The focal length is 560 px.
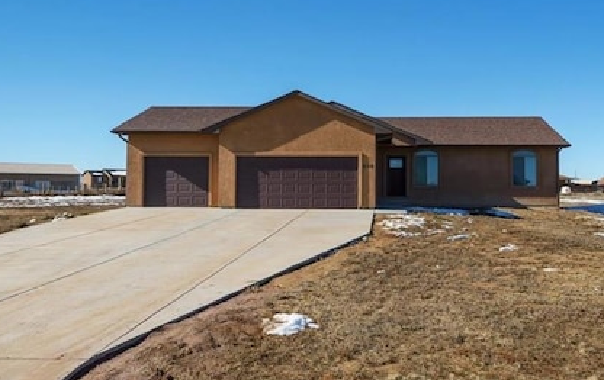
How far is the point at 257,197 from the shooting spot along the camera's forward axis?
21.2 metres

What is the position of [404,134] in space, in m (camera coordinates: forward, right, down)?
(21.11, 3.92, -2.13)

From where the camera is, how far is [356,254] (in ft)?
38.0

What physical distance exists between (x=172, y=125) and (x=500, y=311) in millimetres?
18599

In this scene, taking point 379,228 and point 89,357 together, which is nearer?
point 89,357

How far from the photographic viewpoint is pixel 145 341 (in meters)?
6.34

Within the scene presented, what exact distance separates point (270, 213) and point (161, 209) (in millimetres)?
4825

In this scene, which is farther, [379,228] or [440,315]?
[379,228]

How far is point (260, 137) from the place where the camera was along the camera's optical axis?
21095 mm

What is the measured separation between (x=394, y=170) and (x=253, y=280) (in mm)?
16609

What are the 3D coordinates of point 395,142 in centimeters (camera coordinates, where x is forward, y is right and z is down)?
(2251, 382, -192)

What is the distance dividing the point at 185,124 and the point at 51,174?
55.2 m

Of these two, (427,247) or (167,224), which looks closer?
(427,247)

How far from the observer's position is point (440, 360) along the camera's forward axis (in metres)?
5.46

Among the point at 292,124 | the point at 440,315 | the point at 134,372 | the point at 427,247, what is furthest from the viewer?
the point at 292,124

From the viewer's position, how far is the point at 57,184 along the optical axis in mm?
73439

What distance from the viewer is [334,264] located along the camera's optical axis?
34.6ft

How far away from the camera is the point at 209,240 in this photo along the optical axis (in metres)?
13.6

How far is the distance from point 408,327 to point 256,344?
1.79m

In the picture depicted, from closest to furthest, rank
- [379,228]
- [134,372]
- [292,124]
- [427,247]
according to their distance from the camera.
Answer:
1. [134,372]
2. [427,247]
3. [379,228]
4. [292,124]

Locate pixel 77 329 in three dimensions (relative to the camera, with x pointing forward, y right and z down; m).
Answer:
(6.80, -2.54, 1.59)

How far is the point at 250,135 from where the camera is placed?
21.2m

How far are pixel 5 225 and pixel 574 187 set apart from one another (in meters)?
63.6
